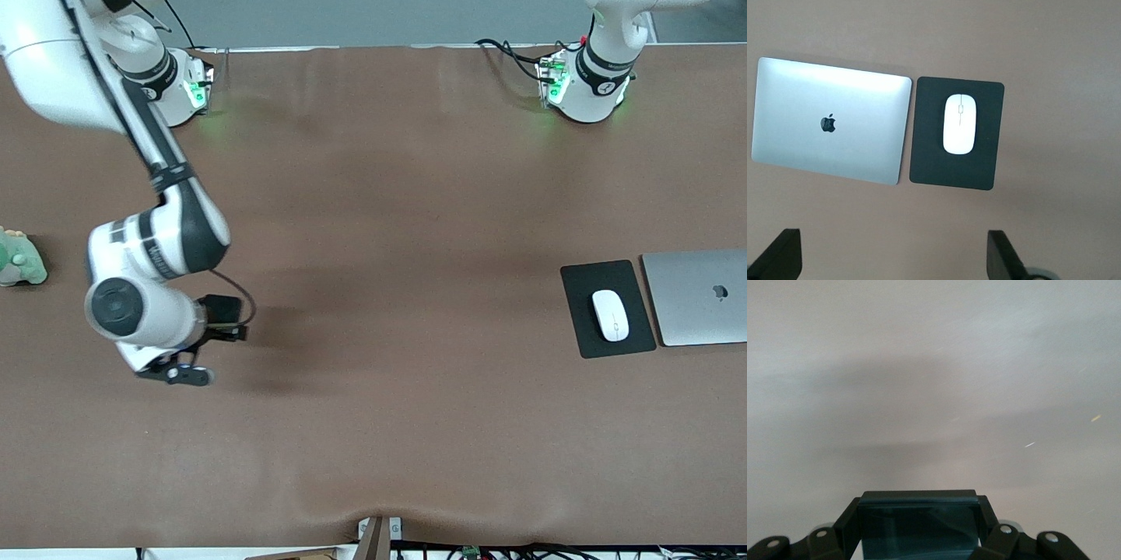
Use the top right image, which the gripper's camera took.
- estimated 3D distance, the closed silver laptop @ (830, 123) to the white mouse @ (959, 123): 24.9 centimetres
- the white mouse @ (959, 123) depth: 58.8 centimetres
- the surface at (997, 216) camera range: 63.8 centimetres
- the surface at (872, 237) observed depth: 65.0 centimetres
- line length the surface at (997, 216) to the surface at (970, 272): 13.2 centimetres
